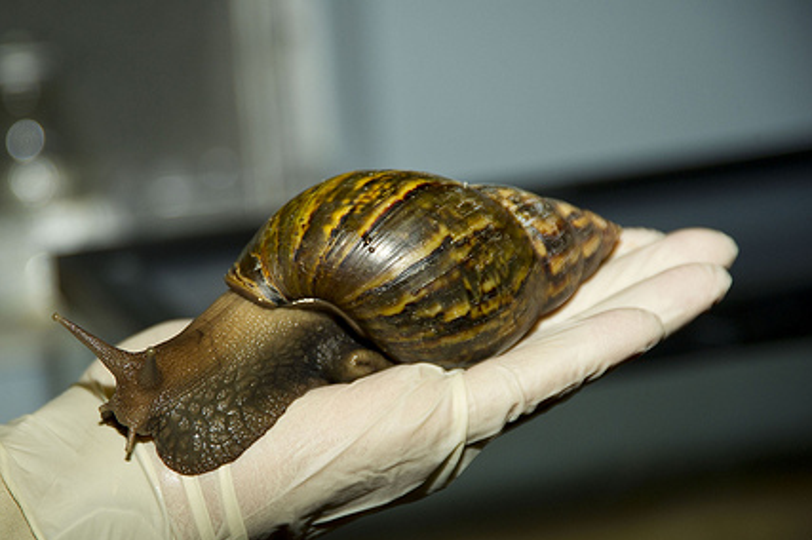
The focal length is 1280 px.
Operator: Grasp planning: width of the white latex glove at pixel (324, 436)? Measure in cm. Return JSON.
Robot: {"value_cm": 7.9}
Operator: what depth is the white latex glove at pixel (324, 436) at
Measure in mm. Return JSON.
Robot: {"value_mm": 391}
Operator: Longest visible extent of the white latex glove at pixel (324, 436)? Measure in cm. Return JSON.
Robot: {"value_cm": 22.5}
